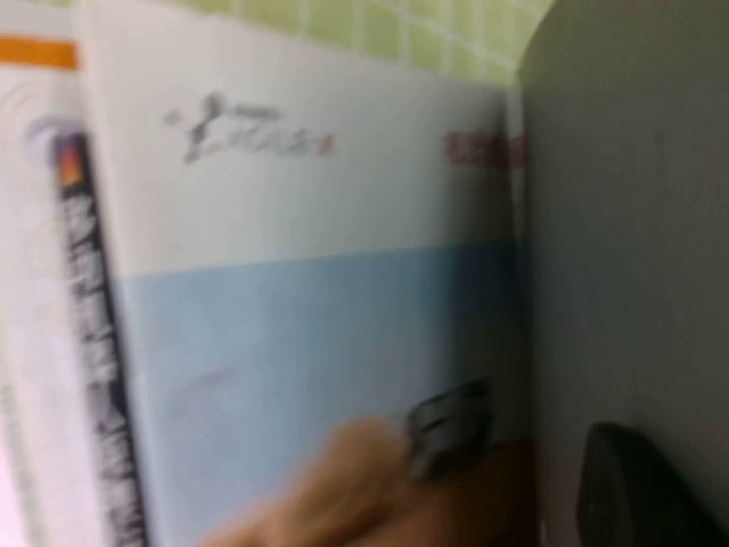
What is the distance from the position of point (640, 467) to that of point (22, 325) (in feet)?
0.361

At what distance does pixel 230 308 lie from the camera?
0.160 metres

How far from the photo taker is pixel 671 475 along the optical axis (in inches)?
3.71

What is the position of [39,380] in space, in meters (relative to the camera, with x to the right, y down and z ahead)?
(-0.061, 0.019, 0.134)

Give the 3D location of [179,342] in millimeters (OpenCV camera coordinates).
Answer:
(-39, 13, 151)

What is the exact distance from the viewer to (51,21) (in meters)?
0.133

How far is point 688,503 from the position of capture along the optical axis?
0.286ft

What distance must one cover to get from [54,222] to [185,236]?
0.027m

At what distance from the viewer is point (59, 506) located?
0.137 m

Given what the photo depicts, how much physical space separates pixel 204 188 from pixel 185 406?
0.049m

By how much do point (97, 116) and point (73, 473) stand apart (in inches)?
2.82

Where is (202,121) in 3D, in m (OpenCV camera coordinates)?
(-0.034, -0.036, 0.154)

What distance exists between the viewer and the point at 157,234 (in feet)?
0.483

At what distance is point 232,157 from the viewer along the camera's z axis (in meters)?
0.160

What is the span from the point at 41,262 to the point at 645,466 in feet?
0.364

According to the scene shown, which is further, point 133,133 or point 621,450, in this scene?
point 133,133

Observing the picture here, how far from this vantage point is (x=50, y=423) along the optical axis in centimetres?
13.6

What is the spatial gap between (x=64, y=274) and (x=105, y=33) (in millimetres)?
49

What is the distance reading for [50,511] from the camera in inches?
5.37

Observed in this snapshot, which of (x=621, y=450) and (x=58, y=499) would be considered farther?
(x=58, y=499)
